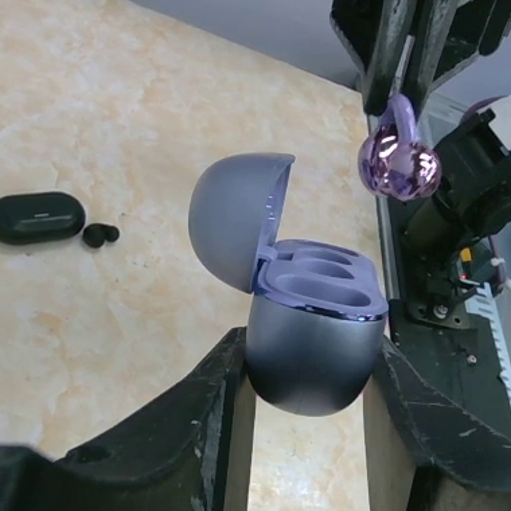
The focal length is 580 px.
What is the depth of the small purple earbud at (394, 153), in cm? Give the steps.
True size ≈ 1.6 cm
Edge pixels: (360, 170), (419, 141)
Size in pixels = √((419 − 360)² + (170 − 141)²) = 66 px
Depth = focal length × true size ÷ size in pixels = 580 × 1.6 ÷ 66 = 14.1 cm
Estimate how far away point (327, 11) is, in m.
0.737
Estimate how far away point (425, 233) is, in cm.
56.9
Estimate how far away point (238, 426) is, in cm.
9.4
